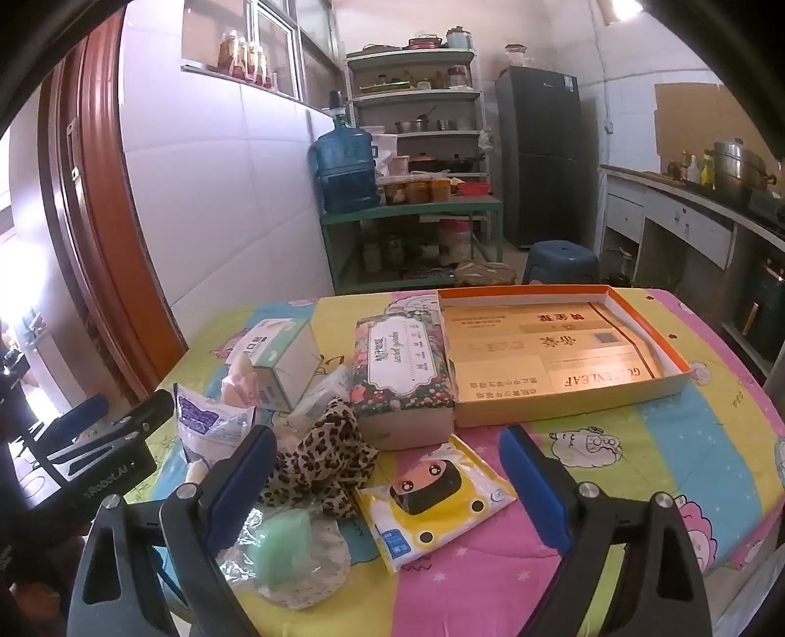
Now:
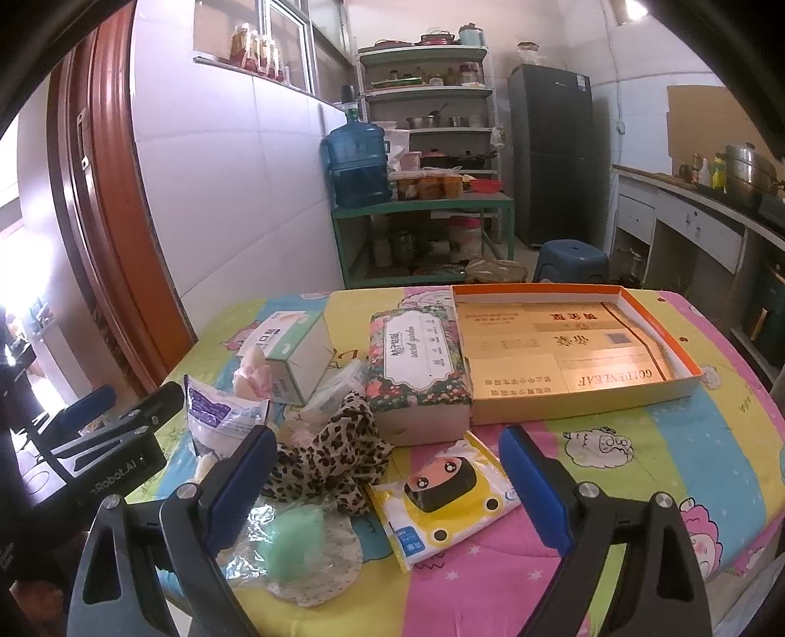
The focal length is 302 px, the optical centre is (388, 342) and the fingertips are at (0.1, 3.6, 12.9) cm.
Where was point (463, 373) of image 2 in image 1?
[447, 376]
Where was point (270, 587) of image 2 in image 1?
[260, 590]
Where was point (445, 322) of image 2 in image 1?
[429, 326]
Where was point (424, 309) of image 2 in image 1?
[408, 314]
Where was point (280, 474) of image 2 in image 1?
[268, 479]
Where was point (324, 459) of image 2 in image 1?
[309, 464]
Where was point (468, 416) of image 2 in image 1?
[452, 419]
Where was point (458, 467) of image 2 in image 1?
[443, 469]
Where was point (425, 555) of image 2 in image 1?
[411, 557]
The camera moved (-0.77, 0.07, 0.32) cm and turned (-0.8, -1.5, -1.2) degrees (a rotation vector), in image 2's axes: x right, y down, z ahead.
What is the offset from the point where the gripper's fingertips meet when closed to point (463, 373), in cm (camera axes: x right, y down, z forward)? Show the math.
Match in image 1: (447, 376)
Lens distortion: small
Without the rotation = (447, 376) rotated by (0.8, 1.5, 1.2) degrees = (454, 373)
Parallax in x = 454 - 463 = -9 px, too small to triangulate
Depth ≈ 25.1 cm
Right of the camera ≈ 6.4 cm
Down from the camera ≈ 2.7 cm
From the fingertips = (right, down, depth) - fingertips = (6.4, 2.7, 25.1) - (0.1, 3.6, 12.9) = (6.3, -0.9, 12.2) cm
Between the fingers? no
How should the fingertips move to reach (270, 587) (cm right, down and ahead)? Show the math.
Match in image 1: (260, 590)
Lens distortion: too large to triangulate
Depth ≈ 14.5 cm
Right of the camera ≈ -8.3 cm
Down from the camera ≈ 17.1 cm
From the fingertips = (right, down, depth) - fingertips = (-8.3, 17.1, 14.5) - (0.1, 3.6, 12.9) = (-8.4, 13.5, 1.6) cm
Between the fingers? no
